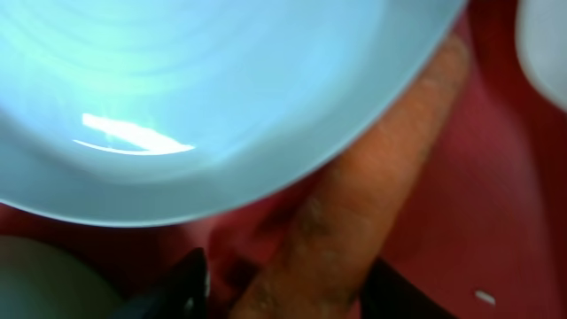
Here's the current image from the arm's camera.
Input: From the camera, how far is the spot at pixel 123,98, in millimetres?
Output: Around 92 millimetres
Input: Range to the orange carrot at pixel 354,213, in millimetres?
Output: Around 74 millimetres
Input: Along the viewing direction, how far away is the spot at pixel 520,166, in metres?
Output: Around 0.086 metres
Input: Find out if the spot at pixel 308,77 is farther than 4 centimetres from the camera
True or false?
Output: True
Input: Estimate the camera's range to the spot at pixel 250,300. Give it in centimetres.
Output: Around 8.1 centimetres
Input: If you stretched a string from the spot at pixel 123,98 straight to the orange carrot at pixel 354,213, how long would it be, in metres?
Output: Around 0.079 metres
